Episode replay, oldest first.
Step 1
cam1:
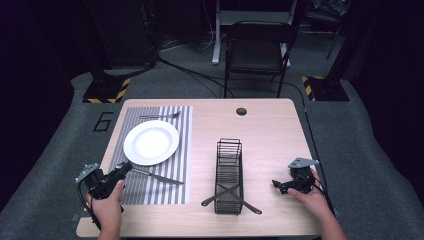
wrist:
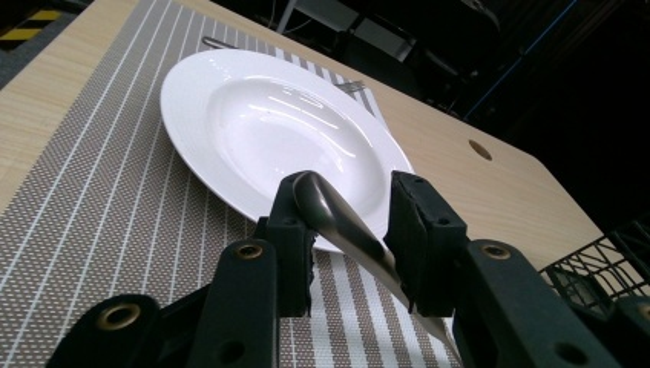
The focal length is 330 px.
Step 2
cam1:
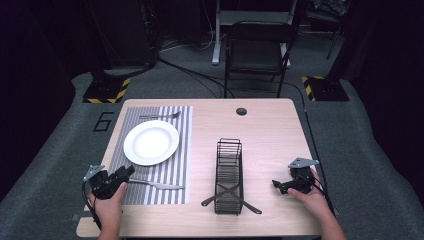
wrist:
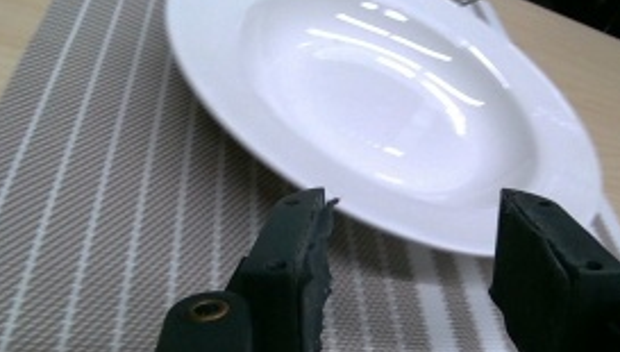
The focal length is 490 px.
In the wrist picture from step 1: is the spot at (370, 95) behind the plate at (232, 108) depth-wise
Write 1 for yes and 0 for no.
1
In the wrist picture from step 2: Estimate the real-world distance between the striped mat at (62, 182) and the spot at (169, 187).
Approx. 0.033 m.
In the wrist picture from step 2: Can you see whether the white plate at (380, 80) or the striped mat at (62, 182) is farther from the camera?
The white plate.
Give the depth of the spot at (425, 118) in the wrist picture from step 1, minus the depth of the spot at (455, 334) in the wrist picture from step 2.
0.356 m.
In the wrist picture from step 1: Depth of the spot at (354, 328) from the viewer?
Approx. 0.202 m.
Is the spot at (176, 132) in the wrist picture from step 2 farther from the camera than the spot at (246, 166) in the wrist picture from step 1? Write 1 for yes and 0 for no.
0
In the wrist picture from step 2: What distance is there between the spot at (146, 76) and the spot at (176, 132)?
Approx. 0.035 m.
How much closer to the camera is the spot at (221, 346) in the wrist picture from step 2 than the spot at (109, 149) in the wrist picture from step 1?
0.140 m.
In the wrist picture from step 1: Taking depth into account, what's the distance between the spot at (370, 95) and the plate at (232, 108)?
Approx. 0.259 m.
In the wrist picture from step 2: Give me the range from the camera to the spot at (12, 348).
Approx. 0.133 m.
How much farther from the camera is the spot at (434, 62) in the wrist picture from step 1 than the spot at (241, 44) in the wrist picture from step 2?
1.815 m.
